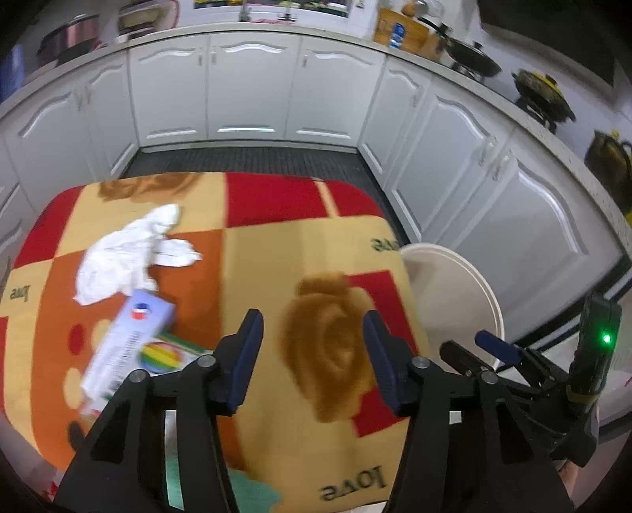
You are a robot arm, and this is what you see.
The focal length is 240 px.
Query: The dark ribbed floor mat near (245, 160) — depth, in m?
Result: 1.224 meters
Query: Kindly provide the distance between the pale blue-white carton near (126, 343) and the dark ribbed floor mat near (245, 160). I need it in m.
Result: 1.260 meters
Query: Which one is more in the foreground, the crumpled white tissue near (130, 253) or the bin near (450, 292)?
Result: the crumpled white tissue
